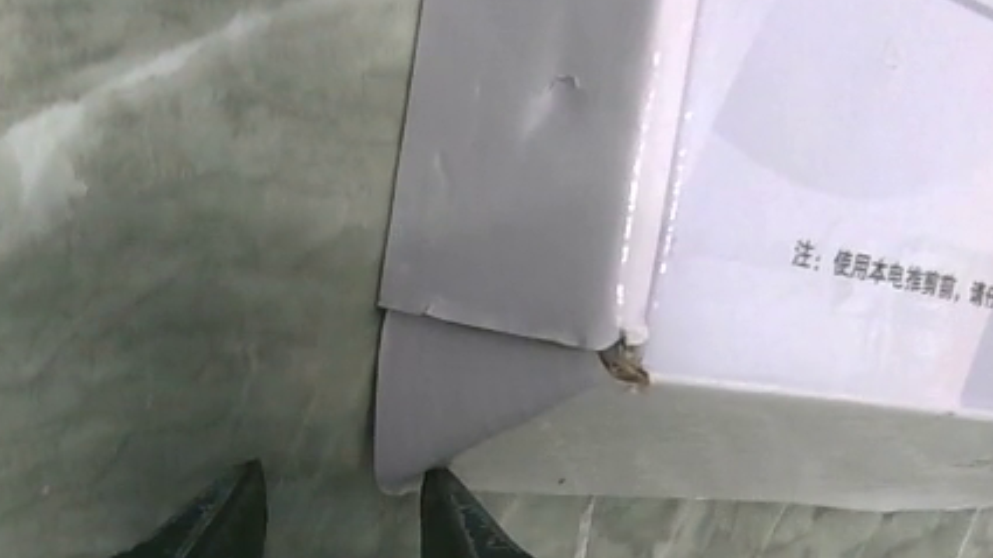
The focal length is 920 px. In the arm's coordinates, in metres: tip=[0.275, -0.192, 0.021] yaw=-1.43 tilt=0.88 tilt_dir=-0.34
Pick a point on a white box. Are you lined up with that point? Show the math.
White box: at (846, 94)
Going straight down, the gripper lands at: (311, 474)
Error right in the picture: about 0.050 m
Error up in the picture: about 0.061 m
Picture right, in the arm's axes = (cos(yaw), sin(yaw)) = (cos(-1.43), sin(-1.43)) = (0.140, -0.990)
Picture up, in the arm's axes = (-sin(yaw), cos(yaw)) = (0.990, 0.140)
Move = error right * picture right + error up * picture up = 0.050 * (0.140, -0.990) + 0.061 * (0.990, 0.140) = (0.067, -0.041) m
Target = tip + move = (0.275, -0.192) + (0.067, -0.041) = (0.342, -0.233) m
Distance to move = sqrt(0.067^2 + (-0.041)^2) = 0.079 m
Lined up (within 0.02 m)? 0.079 >= 0.02, so no
